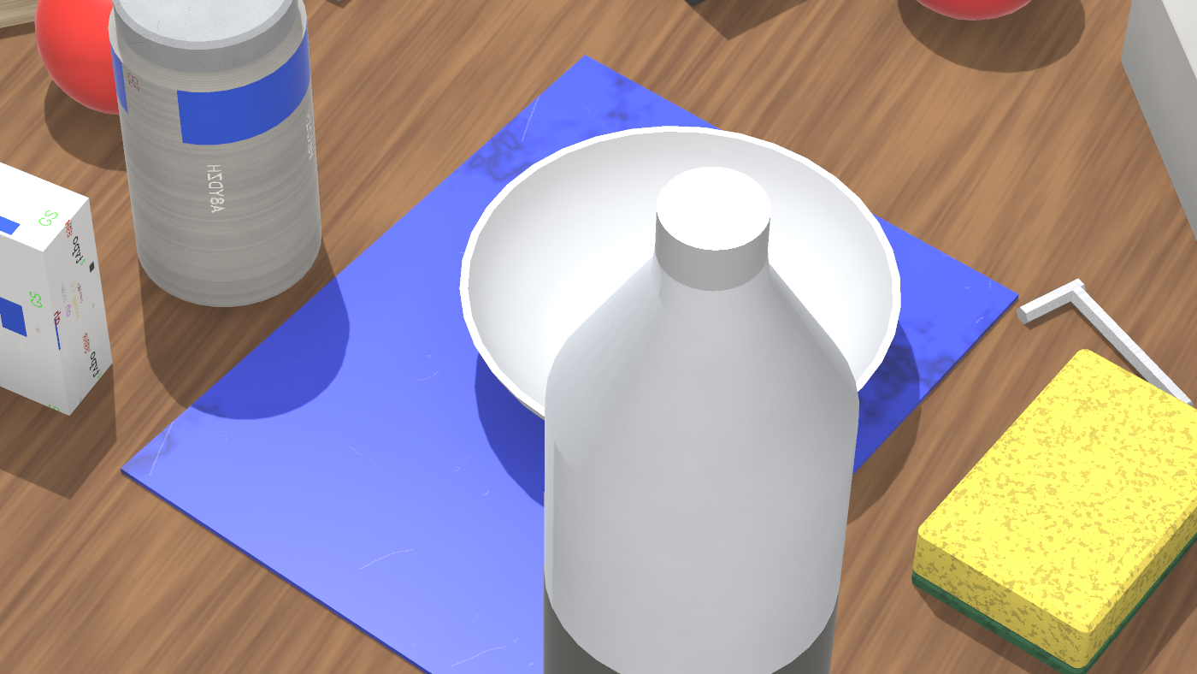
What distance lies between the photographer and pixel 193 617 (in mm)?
1173

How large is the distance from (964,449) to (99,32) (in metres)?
0.367

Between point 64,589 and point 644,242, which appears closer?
point 64,589

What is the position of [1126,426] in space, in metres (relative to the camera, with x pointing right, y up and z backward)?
(0.188, -0.032, -1.196)

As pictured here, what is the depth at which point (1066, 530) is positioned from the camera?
1.165 meters

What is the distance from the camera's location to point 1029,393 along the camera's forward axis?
4.089 ft

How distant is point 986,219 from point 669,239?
1.479 feet

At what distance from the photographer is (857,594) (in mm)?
1184

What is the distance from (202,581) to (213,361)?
0.336ft

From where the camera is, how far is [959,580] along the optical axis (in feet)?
3.826

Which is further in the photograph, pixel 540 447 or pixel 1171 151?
pixel 1171 151

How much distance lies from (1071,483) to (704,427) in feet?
1.029

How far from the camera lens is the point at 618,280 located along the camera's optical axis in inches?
50.06

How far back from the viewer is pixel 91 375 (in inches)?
48.65

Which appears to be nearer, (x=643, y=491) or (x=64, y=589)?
(x=643, y=491)

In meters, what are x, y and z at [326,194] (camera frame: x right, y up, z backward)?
(-0.106, 0.056, -1.308)

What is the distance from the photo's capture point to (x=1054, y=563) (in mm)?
1156

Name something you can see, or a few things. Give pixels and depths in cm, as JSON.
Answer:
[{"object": "bottle", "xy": [698, 458], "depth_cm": 90.2}]
